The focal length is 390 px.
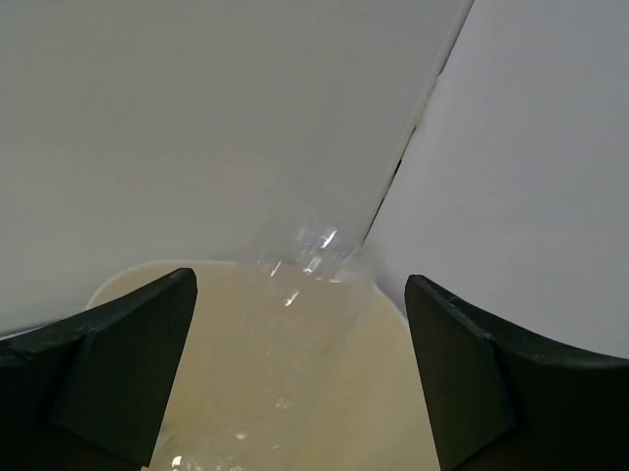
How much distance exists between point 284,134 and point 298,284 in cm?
25.1

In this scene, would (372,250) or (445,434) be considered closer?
(445,434)

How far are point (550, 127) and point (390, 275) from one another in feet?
1.167

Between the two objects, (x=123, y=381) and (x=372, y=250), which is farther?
(x=372, y=250)

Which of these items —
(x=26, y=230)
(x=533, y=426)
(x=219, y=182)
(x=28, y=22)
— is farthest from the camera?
(x=219, y=182)

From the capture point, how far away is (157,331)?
0.116 metres

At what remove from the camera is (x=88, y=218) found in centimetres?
41.7

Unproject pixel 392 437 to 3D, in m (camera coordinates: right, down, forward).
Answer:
(0.053, 0.135, 0.260)

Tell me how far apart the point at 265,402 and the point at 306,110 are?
334mm

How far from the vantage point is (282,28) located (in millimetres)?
389

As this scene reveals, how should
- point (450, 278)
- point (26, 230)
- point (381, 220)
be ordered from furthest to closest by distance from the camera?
1. point (381, 220)
2. point (450, 278)
3. point (26, 230)

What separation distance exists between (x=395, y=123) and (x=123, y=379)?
0.549m

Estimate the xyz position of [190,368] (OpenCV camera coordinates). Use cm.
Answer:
(-10.1, 10.5, 31.2)

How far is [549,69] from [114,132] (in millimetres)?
474

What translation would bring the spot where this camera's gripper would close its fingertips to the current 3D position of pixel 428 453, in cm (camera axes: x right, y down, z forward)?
(7.6, 11.6, 8.6)

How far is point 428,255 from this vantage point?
62.4cm

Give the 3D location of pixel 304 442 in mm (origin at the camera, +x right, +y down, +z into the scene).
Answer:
(-9, 181, 342)

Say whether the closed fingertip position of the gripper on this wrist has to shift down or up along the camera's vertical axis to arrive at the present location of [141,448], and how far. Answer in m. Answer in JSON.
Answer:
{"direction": "down", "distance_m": 0.042}

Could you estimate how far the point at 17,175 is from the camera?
1.145ft

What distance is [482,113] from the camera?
510 mm

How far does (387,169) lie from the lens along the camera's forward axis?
0.642m

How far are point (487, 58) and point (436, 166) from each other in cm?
15.8

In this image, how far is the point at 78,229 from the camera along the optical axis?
1.375 ft

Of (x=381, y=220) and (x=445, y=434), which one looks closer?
(x=445, y=434)

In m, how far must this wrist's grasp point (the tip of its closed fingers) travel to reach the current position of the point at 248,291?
0.150

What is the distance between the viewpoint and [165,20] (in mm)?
329

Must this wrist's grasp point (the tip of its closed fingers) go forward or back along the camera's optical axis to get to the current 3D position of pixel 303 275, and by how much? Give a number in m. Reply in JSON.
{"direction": "forward", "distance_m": 0.144}
